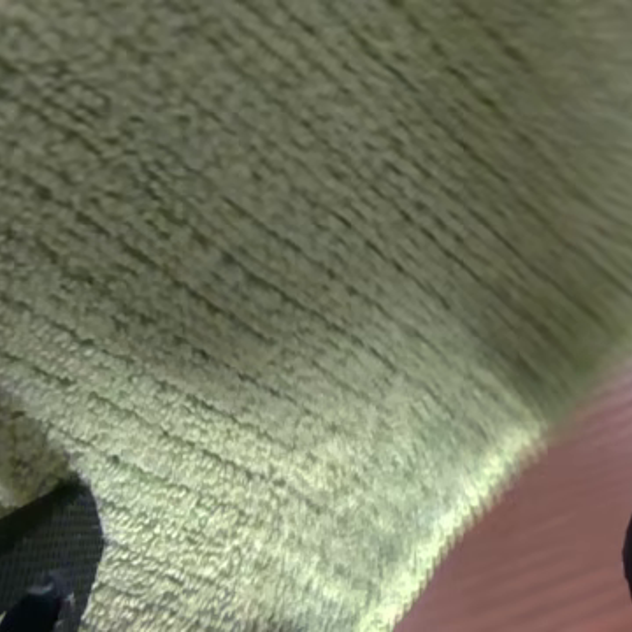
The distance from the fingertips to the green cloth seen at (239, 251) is 5 centimeters.
